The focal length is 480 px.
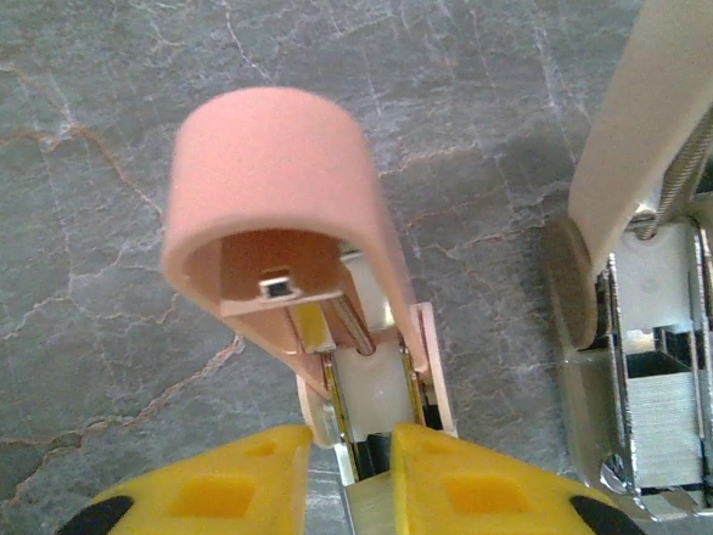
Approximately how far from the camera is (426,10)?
4.11 inches

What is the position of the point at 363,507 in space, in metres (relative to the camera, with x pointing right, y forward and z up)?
(0.001, 0.097, -0.049)

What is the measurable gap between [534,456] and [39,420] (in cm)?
12.6

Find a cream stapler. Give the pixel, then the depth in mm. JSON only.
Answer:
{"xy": [636, 150], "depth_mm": 59}

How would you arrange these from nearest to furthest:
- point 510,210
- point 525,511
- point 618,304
point 525,511 → point 618,304 → point 510,210

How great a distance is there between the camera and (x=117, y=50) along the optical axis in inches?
4.47

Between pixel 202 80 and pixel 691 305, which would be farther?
pixel 202 80

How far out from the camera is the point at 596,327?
3.43 inches

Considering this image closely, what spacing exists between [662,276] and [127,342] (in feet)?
0.39

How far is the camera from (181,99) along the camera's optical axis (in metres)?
0.11

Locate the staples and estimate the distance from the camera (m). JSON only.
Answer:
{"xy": [664, 423], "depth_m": 0.089}

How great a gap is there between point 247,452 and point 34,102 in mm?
104

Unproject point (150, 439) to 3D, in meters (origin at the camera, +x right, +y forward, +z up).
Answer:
(-0.053, 0.120, -0.044)

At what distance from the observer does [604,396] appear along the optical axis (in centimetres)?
9.7

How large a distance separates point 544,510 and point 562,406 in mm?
49

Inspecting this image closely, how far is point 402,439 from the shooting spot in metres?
0.08

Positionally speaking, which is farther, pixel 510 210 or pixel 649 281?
pixel 510 210

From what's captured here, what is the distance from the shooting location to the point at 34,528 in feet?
0.41

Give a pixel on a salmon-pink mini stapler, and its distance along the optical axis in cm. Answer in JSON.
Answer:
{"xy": [274, 180], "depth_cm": 4.4}

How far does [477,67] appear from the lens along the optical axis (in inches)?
4.10
